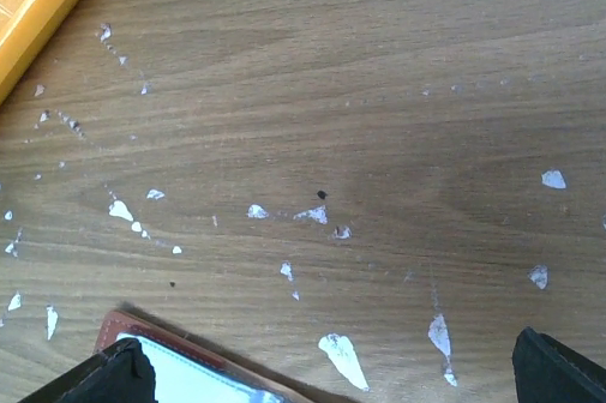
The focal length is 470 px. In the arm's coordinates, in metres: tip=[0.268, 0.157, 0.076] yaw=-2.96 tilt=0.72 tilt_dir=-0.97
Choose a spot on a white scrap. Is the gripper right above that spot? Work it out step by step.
White scrap: at (339, 349)
Going straight down, the gripper lands at: (399, 334)
Error right in the image ≈ -0.021 m
Error up in the image ≈ -0.005 m
Image right, in the arm's axes = (cos(yaw), sin(yaw)) = (cos(-2.96), sin(-2.96)) = (-0.984, -0.181)
Image up, in the arm's axes = (-sin(yaw), cos(yaw)) = (0.181, -0.984)
Move = error right × image right + error up × image up = -0.021 × (-0.984, -0.181) + (-0.005) × (0.181, -0.984) = (0.020, 0.009) m
Target = tip + move = (0.268, 0.157) + (0.020, 0.009) = (0.288, 0.166) m
Distance to move = √(0.020² + 0.009²) = 0.022 m
Lined up (within 0.02 m)? 0.022 ≥ 0.02, so no
